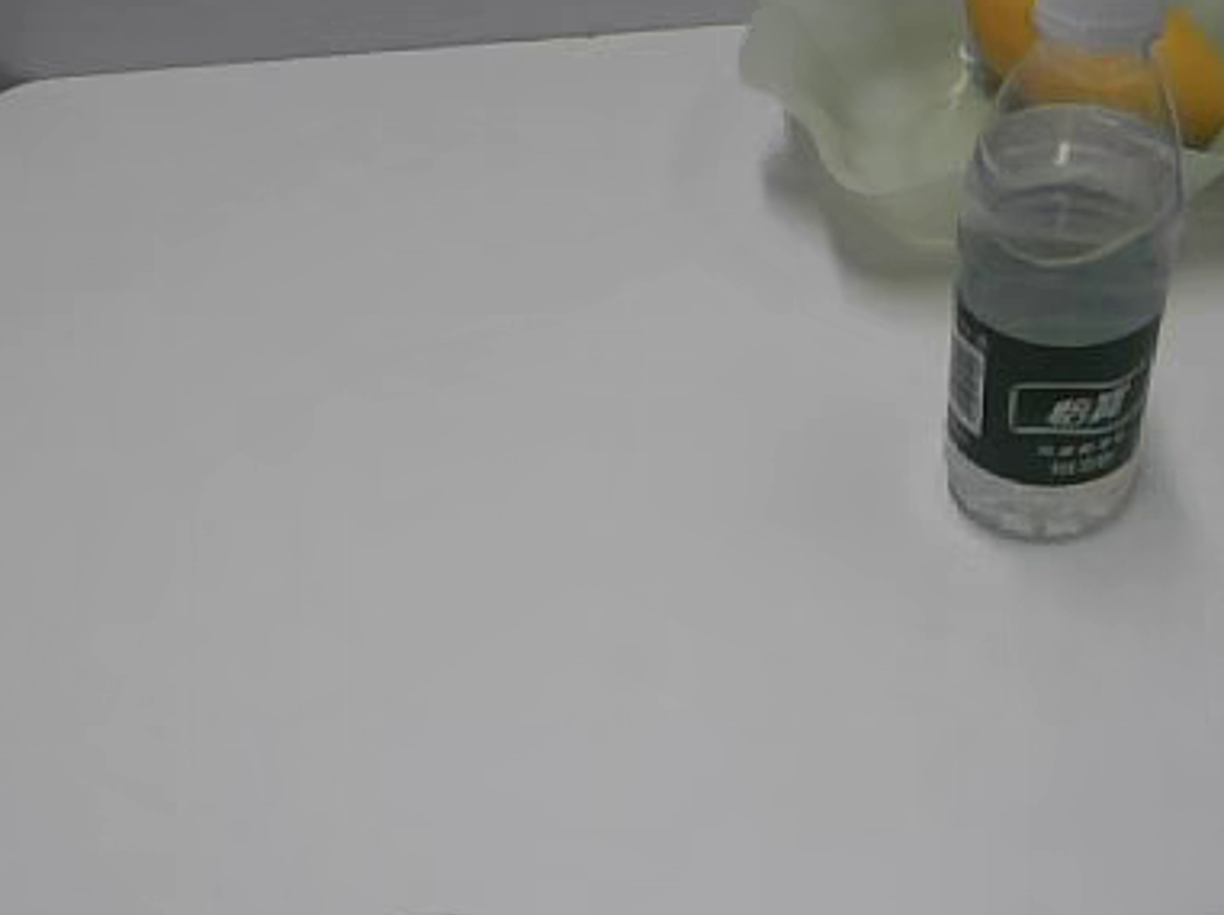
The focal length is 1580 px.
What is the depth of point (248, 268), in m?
0.586
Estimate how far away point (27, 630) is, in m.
0.469
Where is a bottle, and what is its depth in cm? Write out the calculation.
Location: (1068, 226)
Opposite edges: (961, 215), (1175, 242)
Size in the image = sqrt((1175 - 961)**2 + (242 - 215)**2) = 216 px
Physical size ~ 5.5 cm
Distance = focal length * physical size / size in the image = 1580 * 5.5 / 216 = 40.2 cm
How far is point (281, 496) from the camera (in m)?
0.504
